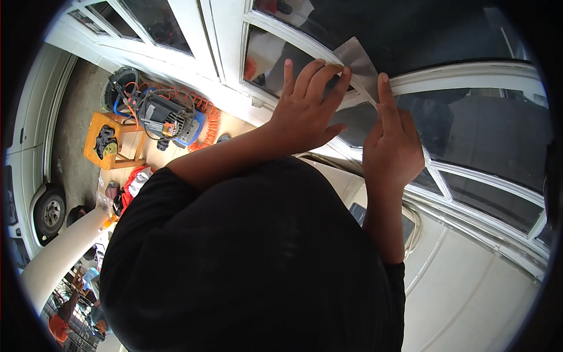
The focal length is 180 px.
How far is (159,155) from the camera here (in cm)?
109.4

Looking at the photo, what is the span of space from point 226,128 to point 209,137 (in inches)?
5.27

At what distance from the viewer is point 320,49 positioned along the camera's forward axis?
0.20 metres

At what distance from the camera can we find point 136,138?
1005 mm

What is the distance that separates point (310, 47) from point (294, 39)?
2.5 cm

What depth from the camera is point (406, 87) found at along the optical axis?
16.6 cm

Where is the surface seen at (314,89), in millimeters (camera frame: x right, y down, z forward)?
(43, -124, 215)

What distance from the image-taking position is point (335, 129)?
10.98 inches

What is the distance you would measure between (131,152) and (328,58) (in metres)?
1.44

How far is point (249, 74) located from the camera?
1060mm

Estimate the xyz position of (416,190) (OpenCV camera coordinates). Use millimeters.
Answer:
(515, 26, 557)

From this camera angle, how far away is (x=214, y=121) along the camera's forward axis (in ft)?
3.74

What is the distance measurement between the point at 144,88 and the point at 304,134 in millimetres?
1447

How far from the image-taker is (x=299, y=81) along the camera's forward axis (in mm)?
222

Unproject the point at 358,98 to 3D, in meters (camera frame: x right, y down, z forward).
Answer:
(0.129, -0.145, 0.263)

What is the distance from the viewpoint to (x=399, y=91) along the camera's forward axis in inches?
7.10

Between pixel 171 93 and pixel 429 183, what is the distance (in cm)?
133.7
